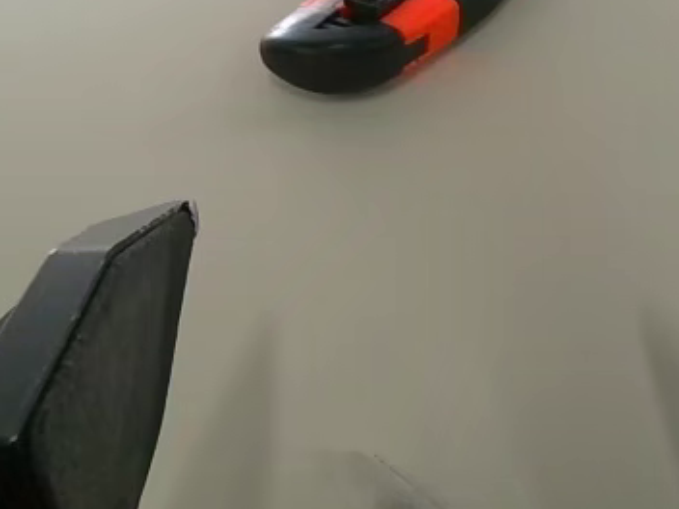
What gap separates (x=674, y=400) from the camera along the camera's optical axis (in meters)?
0.121

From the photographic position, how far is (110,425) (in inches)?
2.99

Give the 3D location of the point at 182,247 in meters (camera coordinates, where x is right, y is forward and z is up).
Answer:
(-0.021, 0.105, 0.001)

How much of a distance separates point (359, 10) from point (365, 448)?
0.378ft

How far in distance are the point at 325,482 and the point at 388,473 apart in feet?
0.033

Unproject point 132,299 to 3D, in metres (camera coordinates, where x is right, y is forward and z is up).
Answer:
(-0.022, 0.082, -0.005)

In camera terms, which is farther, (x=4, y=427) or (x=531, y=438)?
(x=531, y=438)

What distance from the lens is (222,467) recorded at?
12.8cm

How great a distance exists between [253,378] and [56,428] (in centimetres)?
7.3

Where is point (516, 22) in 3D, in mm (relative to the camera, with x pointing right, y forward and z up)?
(47, 197, 62)

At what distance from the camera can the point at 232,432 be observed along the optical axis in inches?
5.20

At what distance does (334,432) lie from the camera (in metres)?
0.129

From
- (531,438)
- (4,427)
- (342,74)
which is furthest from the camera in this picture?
(342,74)

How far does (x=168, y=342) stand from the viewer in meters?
0.097

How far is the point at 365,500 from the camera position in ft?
0.397

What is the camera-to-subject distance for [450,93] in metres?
0.182

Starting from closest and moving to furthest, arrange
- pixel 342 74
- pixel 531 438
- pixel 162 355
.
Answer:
pixel 162 355 < pixel 531 438 < pixel 342 74

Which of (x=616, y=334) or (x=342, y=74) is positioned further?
(x=342, y=74)

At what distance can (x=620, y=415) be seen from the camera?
4.79 inches

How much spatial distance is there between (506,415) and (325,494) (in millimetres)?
32

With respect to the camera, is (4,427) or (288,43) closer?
(4,427)
